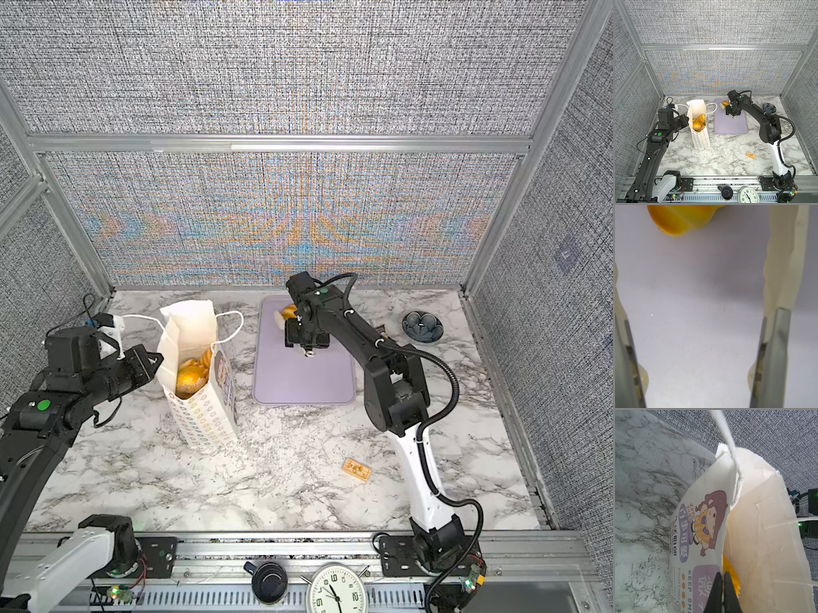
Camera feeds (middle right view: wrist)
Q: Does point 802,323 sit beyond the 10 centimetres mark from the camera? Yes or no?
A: Yes.
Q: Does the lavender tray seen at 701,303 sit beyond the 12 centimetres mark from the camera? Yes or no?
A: Yes.
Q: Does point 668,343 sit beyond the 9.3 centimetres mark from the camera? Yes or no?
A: Yes.
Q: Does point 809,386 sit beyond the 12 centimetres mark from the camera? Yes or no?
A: Yes.
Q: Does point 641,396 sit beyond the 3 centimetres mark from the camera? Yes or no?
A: Yes.
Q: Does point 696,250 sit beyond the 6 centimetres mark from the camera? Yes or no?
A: Yes.
